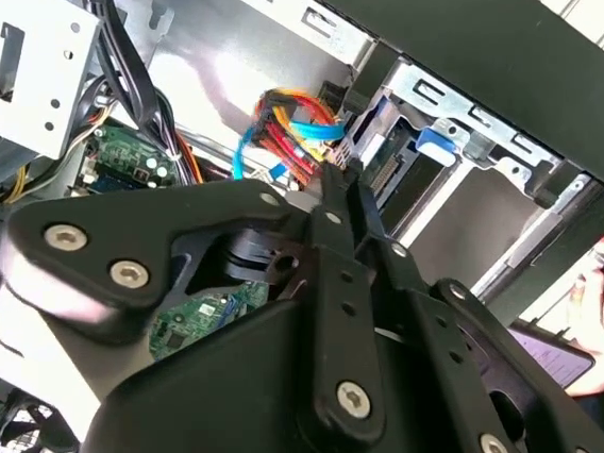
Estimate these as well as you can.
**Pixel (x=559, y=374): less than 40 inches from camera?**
yep

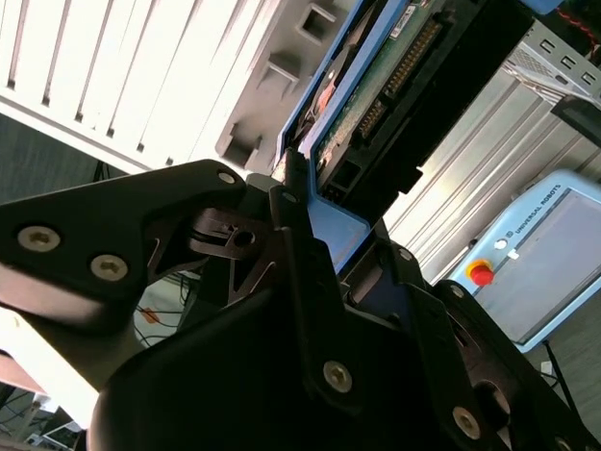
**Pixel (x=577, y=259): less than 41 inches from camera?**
yep

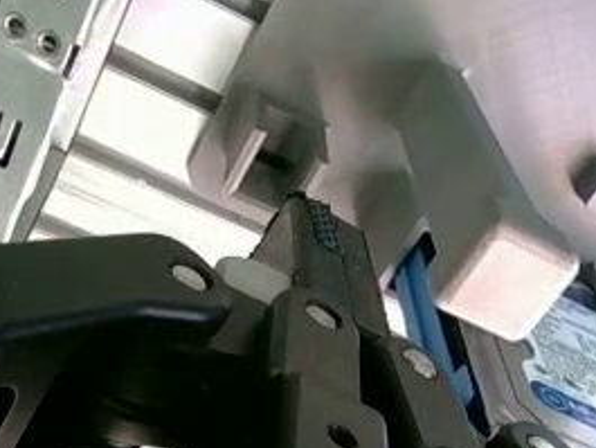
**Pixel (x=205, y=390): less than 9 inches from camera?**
yep

